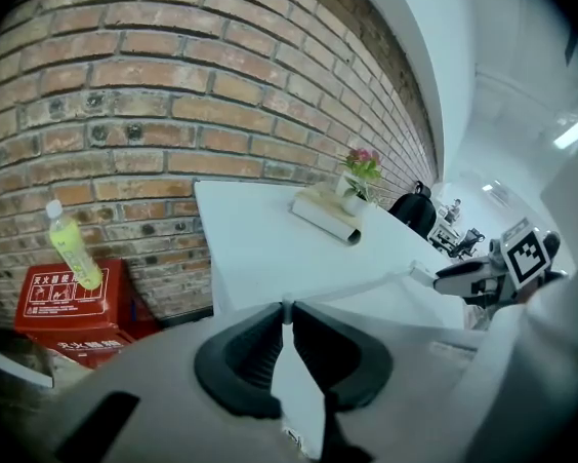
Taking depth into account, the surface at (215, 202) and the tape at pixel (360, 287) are 28.6 centimeters apart.
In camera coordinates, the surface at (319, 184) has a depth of 42.4 centimeters.
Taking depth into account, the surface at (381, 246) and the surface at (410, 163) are 114.2 centimeters apart.
